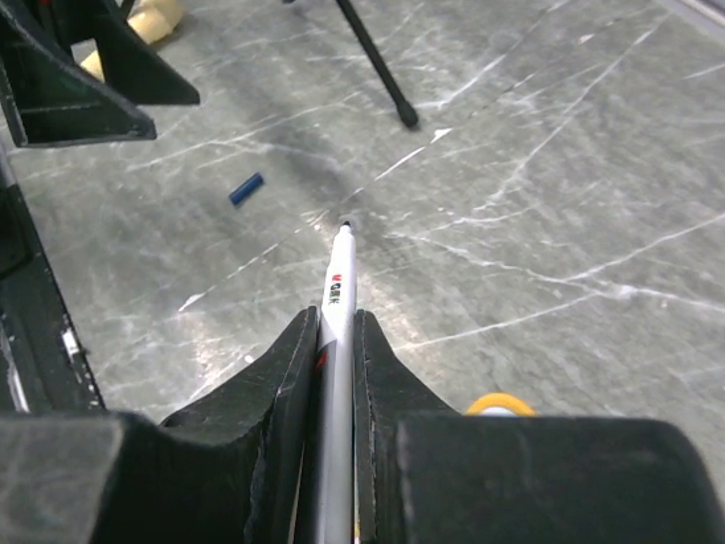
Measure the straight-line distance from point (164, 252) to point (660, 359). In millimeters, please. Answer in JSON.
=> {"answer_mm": 464}
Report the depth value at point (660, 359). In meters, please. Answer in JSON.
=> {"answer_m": 0.42}
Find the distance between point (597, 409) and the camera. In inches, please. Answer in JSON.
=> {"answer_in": 16}
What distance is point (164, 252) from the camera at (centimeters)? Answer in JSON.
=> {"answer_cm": 53}
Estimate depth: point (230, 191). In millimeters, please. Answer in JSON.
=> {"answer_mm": 548}
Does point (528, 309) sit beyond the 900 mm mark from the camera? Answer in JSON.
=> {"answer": false}
